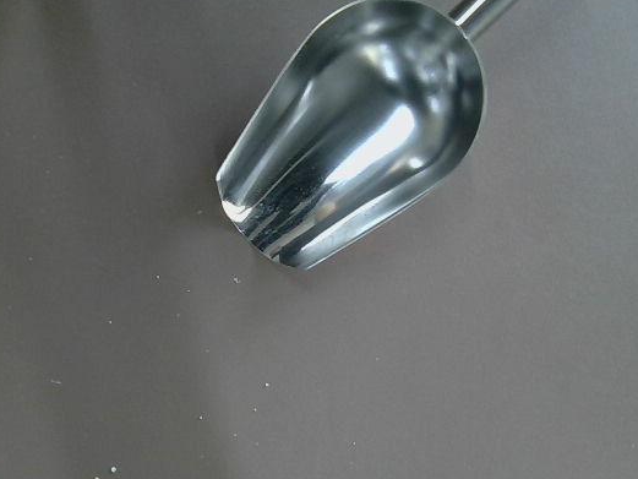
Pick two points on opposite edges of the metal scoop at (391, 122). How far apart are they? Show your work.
Physical span ≈ 9.6 cm
Opposite edges: (294, 54), (455, 166)
Apparent span = √((455 - 294)² + (166 - 54)²) = 196 px
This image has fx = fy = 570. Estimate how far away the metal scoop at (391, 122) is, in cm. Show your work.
Distance from the camera = focal length × physical span / apparent span = 570 × 9.6 / 196 = 27.9 cm
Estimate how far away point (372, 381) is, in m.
0.324
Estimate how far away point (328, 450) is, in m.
0.327
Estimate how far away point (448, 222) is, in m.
0.316
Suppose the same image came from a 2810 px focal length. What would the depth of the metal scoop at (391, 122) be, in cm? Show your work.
Distance from the camera = focal length × physical span / apparent span = 2810 × 9.6 / 196 = 137.6 cm
